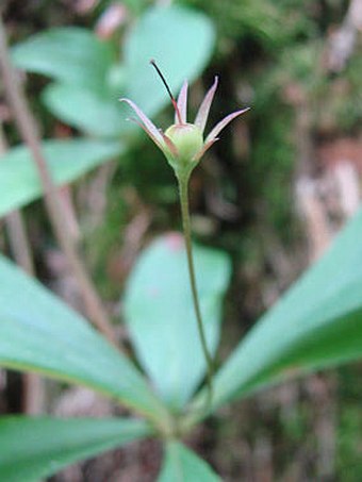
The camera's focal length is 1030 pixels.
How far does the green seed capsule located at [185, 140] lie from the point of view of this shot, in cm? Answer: Roughly 10 centimetres.
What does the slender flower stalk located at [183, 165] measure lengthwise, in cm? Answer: I'd put the slender flower stalk located at [183, 165] at 3 centimetres.
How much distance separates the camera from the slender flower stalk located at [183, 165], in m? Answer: I'd say 0.10 metres.
